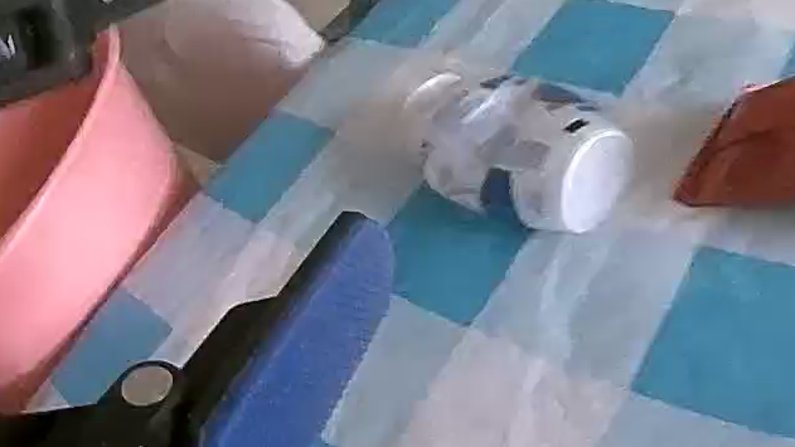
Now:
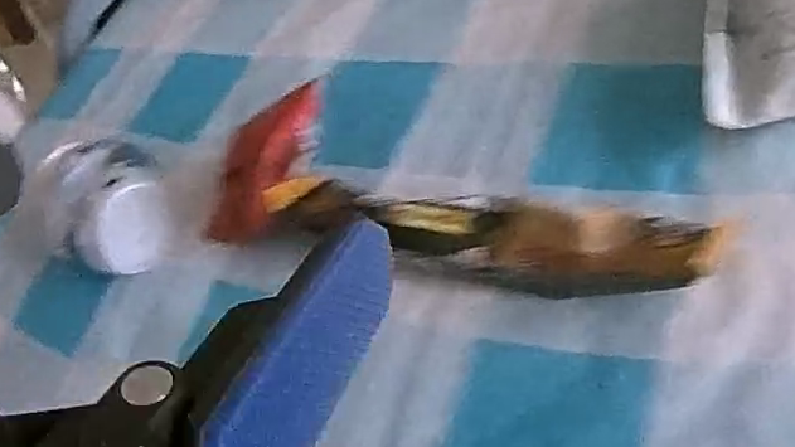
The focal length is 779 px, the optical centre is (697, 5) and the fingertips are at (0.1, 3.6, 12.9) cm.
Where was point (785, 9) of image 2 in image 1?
out of view
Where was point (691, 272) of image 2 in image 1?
out of view
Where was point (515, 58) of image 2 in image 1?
out of view
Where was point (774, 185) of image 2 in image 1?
out of view
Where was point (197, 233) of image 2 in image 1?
[660, 193]
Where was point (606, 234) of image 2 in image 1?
out of view
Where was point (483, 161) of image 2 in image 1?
out of view
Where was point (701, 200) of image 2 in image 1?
out of view
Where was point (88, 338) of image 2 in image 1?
[497, 300]
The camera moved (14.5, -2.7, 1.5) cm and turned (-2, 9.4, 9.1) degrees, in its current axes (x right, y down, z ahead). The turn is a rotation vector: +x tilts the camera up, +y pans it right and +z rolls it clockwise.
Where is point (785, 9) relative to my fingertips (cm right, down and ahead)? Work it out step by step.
Match in image 1: out of view, so can't triangulate
Depth by eye ≈ 25.8 cm
Right of the camera = (x − centre x) × depth ÷ focal length = (785 − 697) × 25.8 ÷ 779 = 2.9 cm
Down from the camera = (y − centre y) × depth ÷ focal length = (9 − 5) × 25.8 ÷ 779 = 0.1 cm
Offset = (right, down, depth) − fingertips = (2.9, 0.1, 25.8) − (0.1, 3.6, 12.9) = (2.8, -3.5, 12.9) cm
Would closing now pinch that exact spot? no
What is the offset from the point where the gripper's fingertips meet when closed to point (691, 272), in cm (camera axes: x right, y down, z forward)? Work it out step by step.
Match in image 1: out of view, so can't triangulate
Depth by eye ≈ 19.2 cm
Right of the camera ≈ -0.2 cm
Down from the camera ≈ 6.9 cm
Offset = (right, down, depth) − fingertips = (-0.2, 6.9, 19.2) − (0.1, 3.6, 12.9) = (-0.3, 3.3, 6.3) cm
Would closing now pinch that exact spot? no
